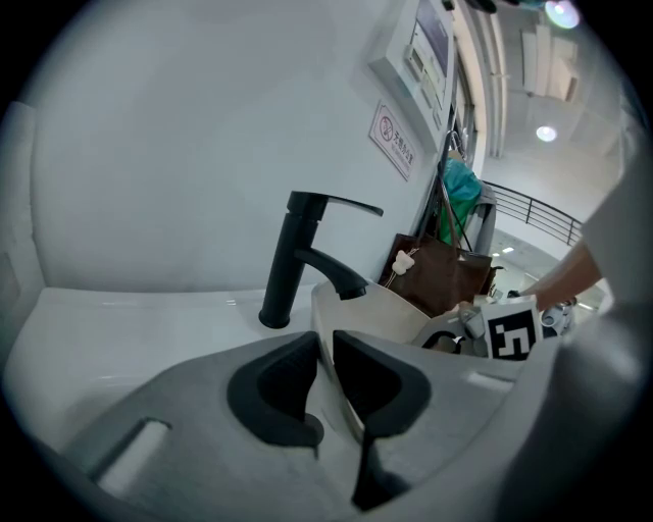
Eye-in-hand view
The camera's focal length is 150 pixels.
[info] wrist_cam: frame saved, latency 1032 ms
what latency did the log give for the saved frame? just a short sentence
the log gives a latency of 1032 ms.

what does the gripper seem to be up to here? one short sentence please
it seems to be held over a white basin near a black tap, maybe for some job at the sink.

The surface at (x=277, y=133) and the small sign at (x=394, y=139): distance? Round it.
around 33 cm

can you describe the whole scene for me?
a gripper with black fingertips is held over a white basin with a black tap, next to a plain pale wall with a small notice on it. to the right there's a brown bag with other bags behind it, someone's arm, and a white piece with a black and white square marker. further back there's a dark railing and ceiling lights.

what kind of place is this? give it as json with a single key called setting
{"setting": "a sink area indoors, in a bright building with white walls"}

